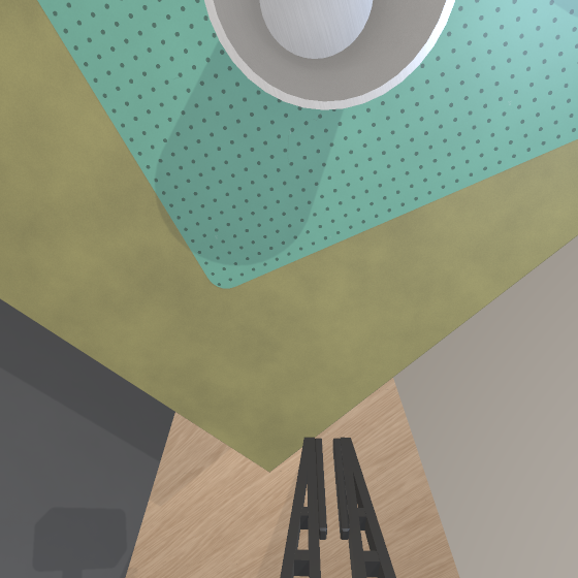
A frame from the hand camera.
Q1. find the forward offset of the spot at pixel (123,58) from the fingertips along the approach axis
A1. 16.1 cm.

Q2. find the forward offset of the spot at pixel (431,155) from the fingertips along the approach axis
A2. 16.5 cm.

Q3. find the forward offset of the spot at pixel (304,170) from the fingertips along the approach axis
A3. 16.3 cm.

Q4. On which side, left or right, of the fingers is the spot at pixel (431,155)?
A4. Right.

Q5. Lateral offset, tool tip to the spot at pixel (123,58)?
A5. Left: 10.3 cm.

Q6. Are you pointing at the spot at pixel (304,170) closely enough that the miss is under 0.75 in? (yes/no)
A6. No.

